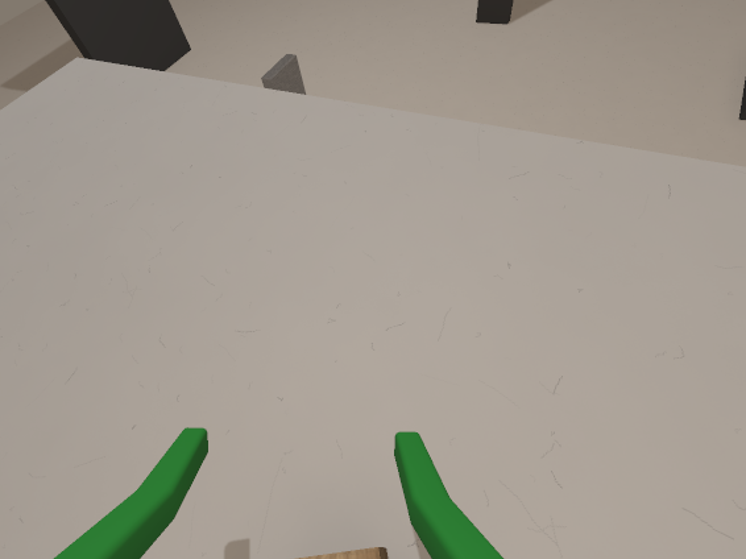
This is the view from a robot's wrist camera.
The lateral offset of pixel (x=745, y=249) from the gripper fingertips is 19.2 cm to the right.
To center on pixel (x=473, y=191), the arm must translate right.
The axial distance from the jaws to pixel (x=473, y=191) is 11.0 cm.
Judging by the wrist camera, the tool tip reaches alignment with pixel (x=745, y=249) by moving up.
